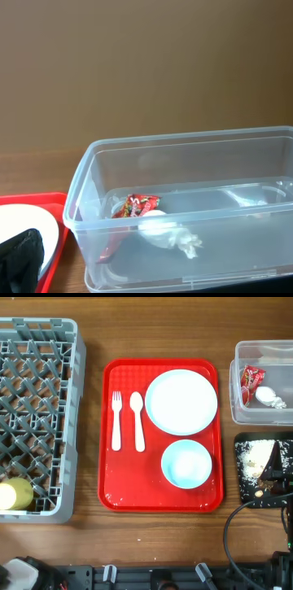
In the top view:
Is the tissue at <172, 237> within 40 millimeters of the gripper's line of approach? (yes/no)

No

What distance lies between the wrapper at <140, 204> and the tips of the gripper, in mm? Use a full sentence.

Distance from the claw tips to the wrapper at <140, 204> is estimated at 301 millimeters.

How far should the end effector advance along its axis to be level with the tissue at <172, 237>, in mm? Use a full sentence.

The fingertips would draw level with the tissue at <172, 237> after a forward move of 116 millimeters.

